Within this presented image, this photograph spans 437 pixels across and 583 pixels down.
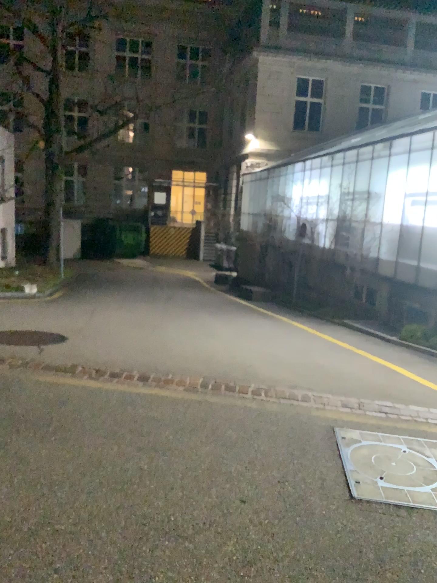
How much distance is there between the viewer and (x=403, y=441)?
397 centimetres

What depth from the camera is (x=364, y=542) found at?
2686 millimetres

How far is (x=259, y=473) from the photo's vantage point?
10.8 feet

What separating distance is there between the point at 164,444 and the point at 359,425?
176 centimetres

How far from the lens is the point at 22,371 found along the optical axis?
15.8 ft

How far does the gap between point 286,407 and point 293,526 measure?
71.0 inches

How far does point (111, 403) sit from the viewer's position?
428 centimetres

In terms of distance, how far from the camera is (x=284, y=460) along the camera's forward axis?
3.53m

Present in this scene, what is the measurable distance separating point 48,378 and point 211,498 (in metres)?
2.39

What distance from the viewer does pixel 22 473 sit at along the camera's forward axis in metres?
3.03

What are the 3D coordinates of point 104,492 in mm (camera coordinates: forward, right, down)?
(2920, -675, 1236)

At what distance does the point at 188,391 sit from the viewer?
4.73 m

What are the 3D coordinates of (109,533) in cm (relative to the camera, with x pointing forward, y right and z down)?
(257, -57, 130)

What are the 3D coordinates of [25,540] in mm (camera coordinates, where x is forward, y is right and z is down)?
(2469, -974, 1287)

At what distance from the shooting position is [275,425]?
4117 millimetres
